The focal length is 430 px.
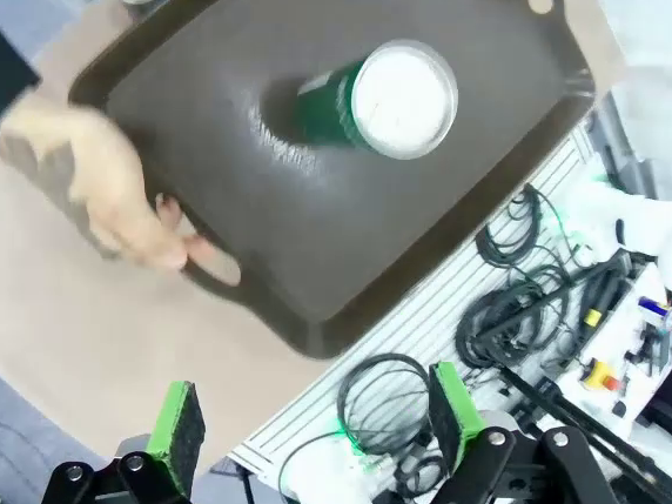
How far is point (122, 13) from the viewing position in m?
0.408

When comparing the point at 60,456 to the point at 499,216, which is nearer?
the point at 499,216

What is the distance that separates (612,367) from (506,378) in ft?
1.362

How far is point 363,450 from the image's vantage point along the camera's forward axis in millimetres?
839

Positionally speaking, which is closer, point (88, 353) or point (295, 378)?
point (88, 353)

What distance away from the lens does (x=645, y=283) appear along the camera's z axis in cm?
98.1

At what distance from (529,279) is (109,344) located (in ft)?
2.679

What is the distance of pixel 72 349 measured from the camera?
1.621ft

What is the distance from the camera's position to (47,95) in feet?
1.329

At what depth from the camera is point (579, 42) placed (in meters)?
0.608

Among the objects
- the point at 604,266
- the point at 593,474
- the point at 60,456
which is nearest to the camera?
the point at 593,474

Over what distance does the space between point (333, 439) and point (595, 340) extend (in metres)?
0.723

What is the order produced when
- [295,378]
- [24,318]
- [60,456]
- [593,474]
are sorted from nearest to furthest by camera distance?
[593,474], [24,318], [295,378], [60,456]

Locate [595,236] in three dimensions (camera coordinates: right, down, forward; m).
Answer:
(0.559, -0.033, 0.803)

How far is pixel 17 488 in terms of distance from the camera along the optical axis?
136.0cm

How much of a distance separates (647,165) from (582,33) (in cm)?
170.6

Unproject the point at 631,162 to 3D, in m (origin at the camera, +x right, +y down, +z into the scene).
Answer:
(1.599, -0.481, 1.880)

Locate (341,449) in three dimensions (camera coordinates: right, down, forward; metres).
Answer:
(0.013, 0.405, 0.812)

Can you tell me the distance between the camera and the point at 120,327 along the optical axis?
1.668 ft

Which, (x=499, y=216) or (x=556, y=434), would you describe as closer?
(x=556, y=434)

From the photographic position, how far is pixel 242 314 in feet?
1.830

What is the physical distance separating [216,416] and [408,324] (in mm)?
409

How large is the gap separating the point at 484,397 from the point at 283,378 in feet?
1.896
